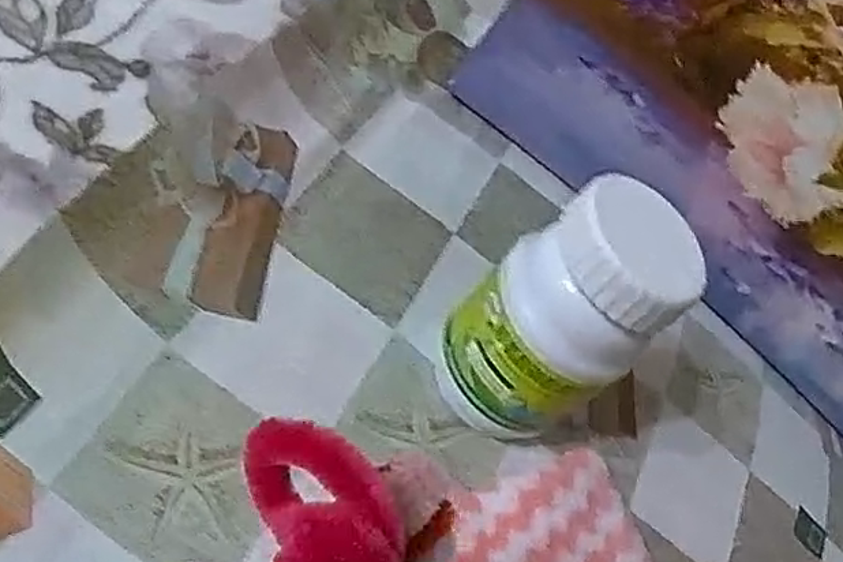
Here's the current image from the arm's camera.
Give me the width of the white pill bottle, please. Answer in centimeters. A rough figure will do.
Answer: 6 centimetres
